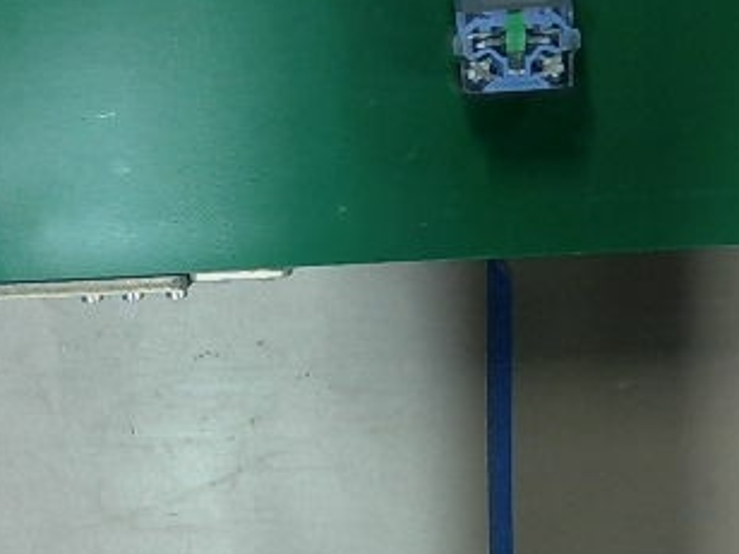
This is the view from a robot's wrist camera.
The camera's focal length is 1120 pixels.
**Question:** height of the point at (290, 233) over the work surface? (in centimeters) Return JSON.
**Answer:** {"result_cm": 6.7}

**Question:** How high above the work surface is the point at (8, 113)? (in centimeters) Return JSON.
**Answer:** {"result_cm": 6.5}

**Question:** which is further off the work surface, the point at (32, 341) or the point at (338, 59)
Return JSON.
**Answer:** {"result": "point at (338, 59)"}

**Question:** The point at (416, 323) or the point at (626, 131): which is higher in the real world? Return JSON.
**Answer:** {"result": "point at (626, 131)"}

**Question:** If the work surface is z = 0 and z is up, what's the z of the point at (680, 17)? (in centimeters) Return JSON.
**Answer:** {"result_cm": 6.2}

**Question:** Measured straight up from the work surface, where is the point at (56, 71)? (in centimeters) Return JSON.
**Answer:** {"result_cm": 6.4}

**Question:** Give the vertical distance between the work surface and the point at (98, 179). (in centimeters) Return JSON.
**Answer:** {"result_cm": 6.6}

